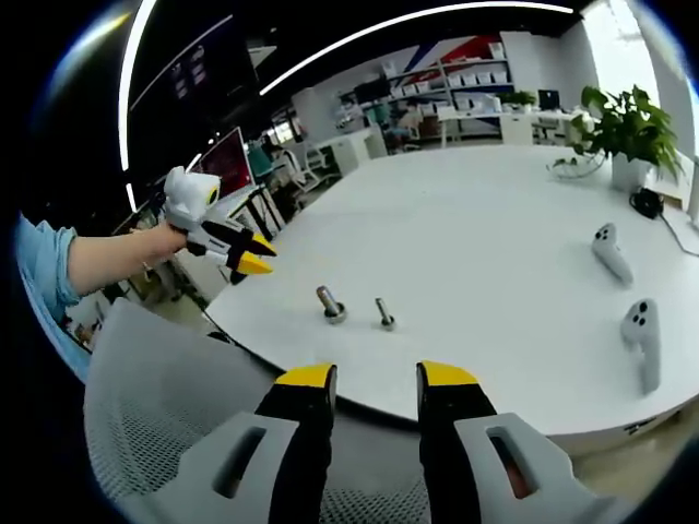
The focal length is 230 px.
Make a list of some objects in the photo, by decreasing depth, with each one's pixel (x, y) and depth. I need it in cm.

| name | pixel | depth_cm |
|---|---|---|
| white office chair | [315, 158] | 379.8 |
| white cabinet | [351, 151] | 332.0 |
| black monitor | [369, 92] | 317.6 |
| white cabinet | [516, 129] | 197.9 |
| green potted plant | [523, 100] | 191.9 |
| black monitor | [227, 159] | 71.6 |
| metal bolt | [334, 311] | 36.9 |
| metal bolt | [388, 323] | 32.7 |

